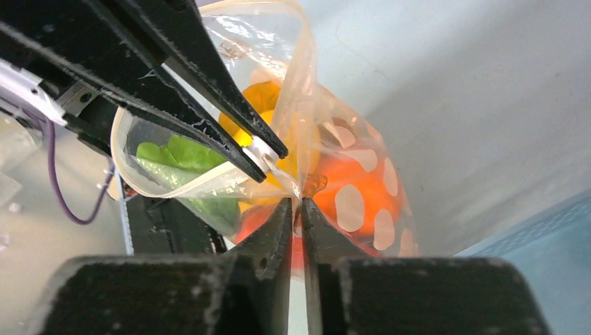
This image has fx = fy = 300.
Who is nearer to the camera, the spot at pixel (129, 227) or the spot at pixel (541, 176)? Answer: spot at pixel (541, 176)
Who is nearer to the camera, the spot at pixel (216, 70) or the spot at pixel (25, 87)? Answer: spot at pixel (216, 70)
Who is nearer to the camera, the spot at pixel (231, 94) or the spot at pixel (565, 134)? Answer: spot at pixel (231, 94)
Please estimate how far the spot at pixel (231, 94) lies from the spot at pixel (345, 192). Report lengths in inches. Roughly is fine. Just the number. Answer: 3
